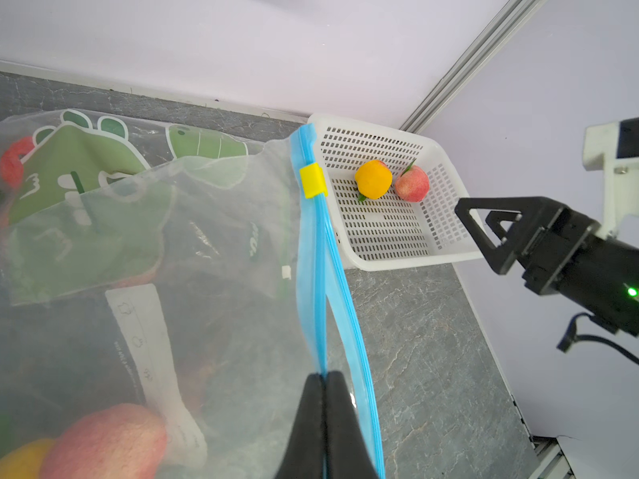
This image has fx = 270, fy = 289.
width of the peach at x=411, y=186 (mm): 65
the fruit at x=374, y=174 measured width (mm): 67
